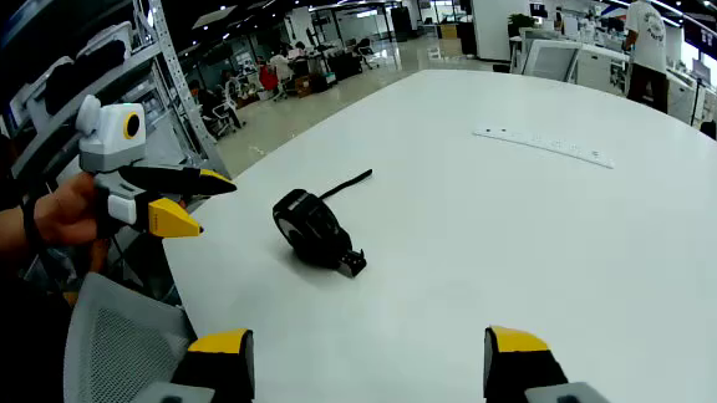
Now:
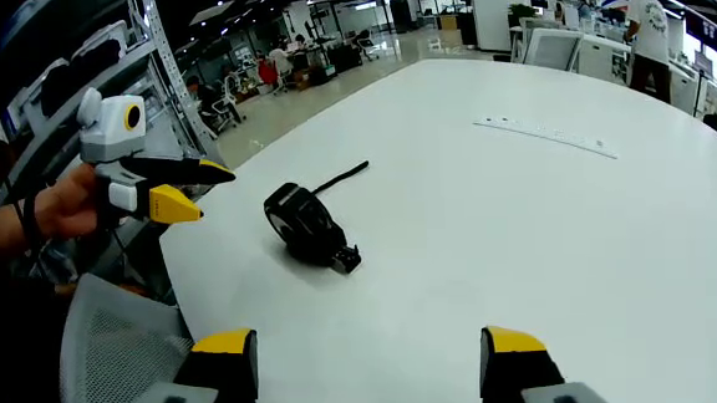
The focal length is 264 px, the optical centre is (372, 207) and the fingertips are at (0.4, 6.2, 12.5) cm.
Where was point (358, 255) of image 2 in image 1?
[364, 259]
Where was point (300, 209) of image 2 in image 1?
[309, 214]
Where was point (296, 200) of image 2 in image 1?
[306, 206]
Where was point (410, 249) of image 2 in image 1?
[413, 254]
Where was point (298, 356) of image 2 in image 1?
[303, 356]
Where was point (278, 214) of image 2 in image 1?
[287, 219]
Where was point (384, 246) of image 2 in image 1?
[387, 251]
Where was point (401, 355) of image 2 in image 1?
[405, 355]
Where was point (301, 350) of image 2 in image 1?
[307, 350]
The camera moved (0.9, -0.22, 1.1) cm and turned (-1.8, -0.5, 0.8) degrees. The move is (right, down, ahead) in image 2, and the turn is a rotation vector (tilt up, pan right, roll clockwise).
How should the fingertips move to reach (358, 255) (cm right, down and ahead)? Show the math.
In image 1: (364, 259)
Lens distortion: small
Without the rotation = (364, 259) rotated by (1.8, 0.5, -0.8) degrees = (367, 251)
Disparity in x = 367 - 358 = 9 px, too small to triangulate
Depth ≈ 28.6 cm
Right of the camera = (x - centre x) * depth / focal length = (358 - 372) * 28.6 / 264 = -1.5 cm
Down from the camera = (y - centre y) * depth / focal length = (255 - 207) * 28.6 / 264 = 5.2 cm
Offset = (right, down, depth) - fingertips = (-1.5, 5.2, 28.6) - (0.4, 6.2, 12.5) = (-1.9, -1.0, 16.1) cm
Between the fingers? no
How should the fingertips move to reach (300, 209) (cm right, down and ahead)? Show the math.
In image 1: (309, 214)
Lens distortion: small
Without the rotation = (309, 214) rotated by (1.8, 0.5, -0.8) degrees = (311, 207)
Disparity in x = 311 - 300 = 11 px
Pixels from centre = 311 - 372 = -61 px
Depth = (focal length * move right - pixels from centre * move ahead) / disparity = (264 * 0.9 - (-61) * 1.1) / 11 = (237.6 - (-67.1)) / 11 = 304.7 / 11 = 27.7 cm
Right of the camera ≈ -7.8 cm
Down from the camera ≈ 0.2 cm
Offset = (right, down, depth) - fingertips = (-7.8, 0.2, 27.7) - (0.4, 6.2, 12.5) = (-8.2, -6.0, 15.2) cm
Between the fingers? no
